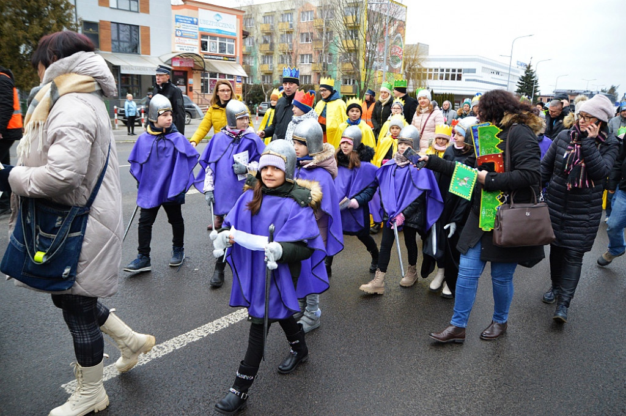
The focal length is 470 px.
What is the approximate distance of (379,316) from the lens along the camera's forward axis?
14.4 feet

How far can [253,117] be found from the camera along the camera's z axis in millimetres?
41312

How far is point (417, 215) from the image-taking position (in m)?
4.88

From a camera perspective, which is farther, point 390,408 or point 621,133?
point 621,133

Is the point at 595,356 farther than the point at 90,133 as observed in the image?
Yes

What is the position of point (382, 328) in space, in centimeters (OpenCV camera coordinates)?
(62, 107, 415)

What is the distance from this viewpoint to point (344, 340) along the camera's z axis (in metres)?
3.90

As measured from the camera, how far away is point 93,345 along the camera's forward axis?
9.13 ft

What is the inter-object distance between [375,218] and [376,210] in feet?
0.32

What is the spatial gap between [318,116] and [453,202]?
10.7 feet

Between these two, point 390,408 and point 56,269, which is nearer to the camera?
point 56,269

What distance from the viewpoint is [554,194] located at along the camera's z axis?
446 cm

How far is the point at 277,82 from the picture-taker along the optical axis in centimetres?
6153

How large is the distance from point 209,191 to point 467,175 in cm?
267

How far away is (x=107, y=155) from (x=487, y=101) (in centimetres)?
275

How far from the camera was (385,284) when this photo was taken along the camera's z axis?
525 cm

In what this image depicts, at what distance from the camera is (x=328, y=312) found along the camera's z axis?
4.43 metres

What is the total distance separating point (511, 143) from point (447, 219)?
1.55 metres

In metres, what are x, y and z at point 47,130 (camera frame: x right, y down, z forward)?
(-1.40, -0.41, 2.47)

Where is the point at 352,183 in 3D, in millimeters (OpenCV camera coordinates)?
(406, -249, 4797)

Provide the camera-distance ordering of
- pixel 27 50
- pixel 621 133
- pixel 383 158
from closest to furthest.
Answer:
pixel 383 158 → pixel 621 133 → pixel 27 50

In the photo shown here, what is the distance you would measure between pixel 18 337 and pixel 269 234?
2402 mm

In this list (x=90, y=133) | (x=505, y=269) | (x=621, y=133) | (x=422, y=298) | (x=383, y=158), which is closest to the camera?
(x=90, y=133)
